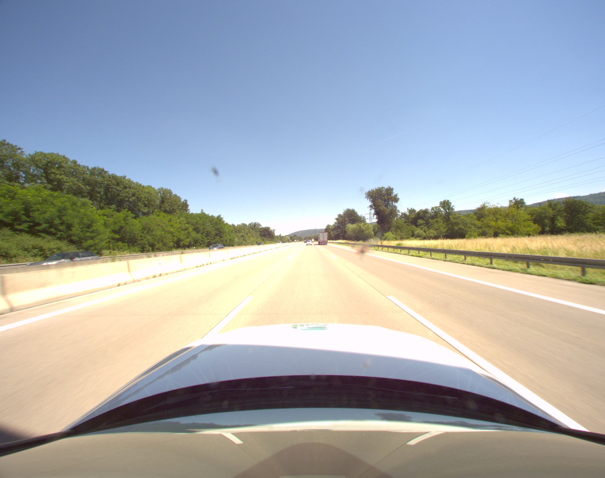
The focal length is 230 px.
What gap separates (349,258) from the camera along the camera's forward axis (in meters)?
18.3

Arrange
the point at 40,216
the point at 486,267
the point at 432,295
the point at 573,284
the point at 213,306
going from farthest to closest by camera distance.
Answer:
the point at 40,216 > the point at 486,267 > the point at 573,284 > the point at 432,295 > the point at 213,306

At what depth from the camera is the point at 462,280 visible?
7990mm

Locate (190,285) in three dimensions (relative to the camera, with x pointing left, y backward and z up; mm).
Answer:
(4058, -7925, -1657)

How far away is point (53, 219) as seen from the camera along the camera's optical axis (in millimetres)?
29497

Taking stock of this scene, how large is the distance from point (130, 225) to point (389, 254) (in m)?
41.6

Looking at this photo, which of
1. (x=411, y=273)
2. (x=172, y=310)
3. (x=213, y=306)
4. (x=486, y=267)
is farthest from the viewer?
(x=486, y=267)

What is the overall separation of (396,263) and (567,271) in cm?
687

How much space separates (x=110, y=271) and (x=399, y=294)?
957cm

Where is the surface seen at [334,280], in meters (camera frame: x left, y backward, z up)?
(-1.00, -8.26, -1.54)

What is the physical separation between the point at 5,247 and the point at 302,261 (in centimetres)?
2935

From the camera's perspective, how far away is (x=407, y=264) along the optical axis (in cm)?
1339

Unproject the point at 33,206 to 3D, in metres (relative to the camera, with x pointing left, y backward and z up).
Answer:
(34.82, -28.85, 3.93)

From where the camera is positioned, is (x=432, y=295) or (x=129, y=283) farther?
(x=129, y=283)

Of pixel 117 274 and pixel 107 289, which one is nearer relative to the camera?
pixel 107 289

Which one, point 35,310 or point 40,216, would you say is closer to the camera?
point 35,310

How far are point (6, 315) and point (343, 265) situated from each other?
11.8 meters

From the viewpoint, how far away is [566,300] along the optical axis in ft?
17.2

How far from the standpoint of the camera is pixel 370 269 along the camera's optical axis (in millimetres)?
11238

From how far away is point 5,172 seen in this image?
51.0 metres

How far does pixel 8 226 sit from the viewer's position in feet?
93.6

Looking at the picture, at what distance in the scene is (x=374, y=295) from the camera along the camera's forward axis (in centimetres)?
597

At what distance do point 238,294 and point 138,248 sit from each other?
42824 mm
